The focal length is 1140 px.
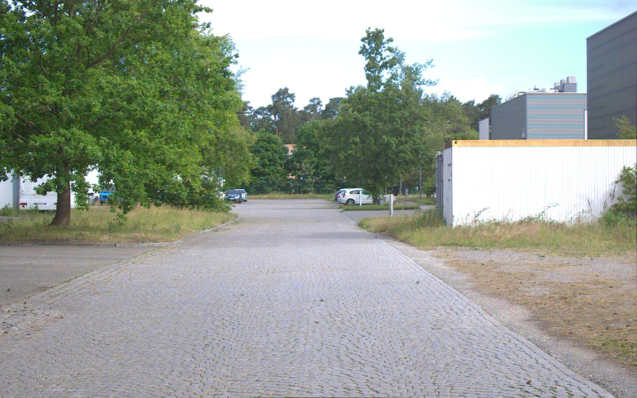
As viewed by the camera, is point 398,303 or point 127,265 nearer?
point 398,303

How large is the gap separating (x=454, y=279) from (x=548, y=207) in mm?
14390

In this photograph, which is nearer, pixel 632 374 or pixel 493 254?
pixel 632 374

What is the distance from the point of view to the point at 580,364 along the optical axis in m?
9.71

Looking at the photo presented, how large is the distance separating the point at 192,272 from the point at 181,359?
410 inches

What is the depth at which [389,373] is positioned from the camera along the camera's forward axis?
923 cm

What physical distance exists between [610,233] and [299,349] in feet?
66.5

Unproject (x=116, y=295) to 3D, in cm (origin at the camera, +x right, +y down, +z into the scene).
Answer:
(-286, 142, 1629)

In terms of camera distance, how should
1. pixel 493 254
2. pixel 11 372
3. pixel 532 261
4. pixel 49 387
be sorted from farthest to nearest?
pixel 493 254 → pixel 532 261 → pixel 11 372 → pixel 49 387

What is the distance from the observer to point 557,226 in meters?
30.6

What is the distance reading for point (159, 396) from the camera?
326 inches

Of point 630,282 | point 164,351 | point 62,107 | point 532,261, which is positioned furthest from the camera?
point 62,107

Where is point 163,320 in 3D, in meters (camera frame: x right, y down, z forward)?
(-1.77, 1.44, 13.12)

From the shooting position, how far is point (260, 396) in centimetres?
839

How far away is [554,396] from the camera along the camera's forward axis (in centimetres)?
821

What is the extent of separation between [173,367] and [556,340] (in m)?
3.94

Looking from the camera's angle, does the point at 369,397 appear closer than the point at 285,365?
Yes

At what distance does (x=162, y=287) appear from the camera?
17520mm

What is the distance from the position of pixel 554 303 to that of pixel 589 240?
1342cm

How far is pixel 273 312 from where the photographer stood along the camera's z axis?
13687 mm

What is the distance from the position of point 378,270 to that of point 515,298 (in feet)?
18.0

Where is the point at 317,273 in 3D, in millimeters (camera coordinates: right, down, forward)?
(25, 1356, 19797)

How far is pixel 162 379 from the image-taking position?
29.7 feet
